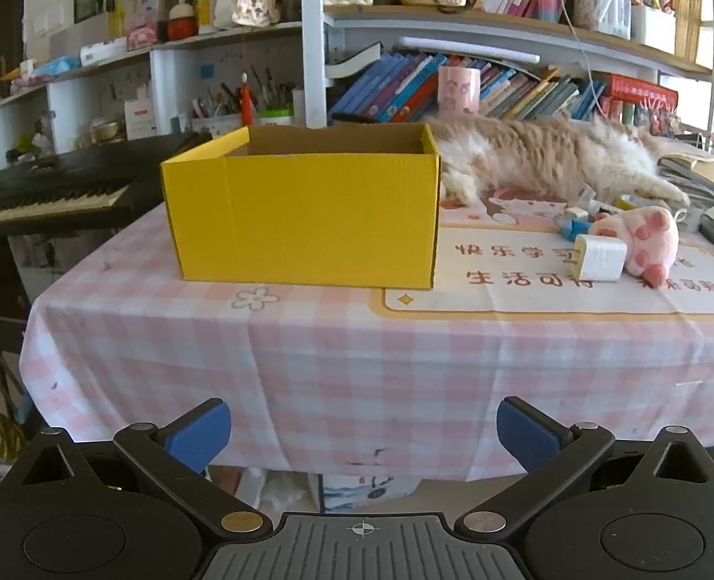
A string stretched from the point at 485,13 to the point at 665,287 would measure sixty-three centimetres.
The camera is separated from the point at 618,402 by thirty-one centimetres.
The point at 239,153 is at a depth of forty-eight centimetres.
The depth of the point at 360,55 exceeds that of the point at 411,130 by twenty-seven centimetres.
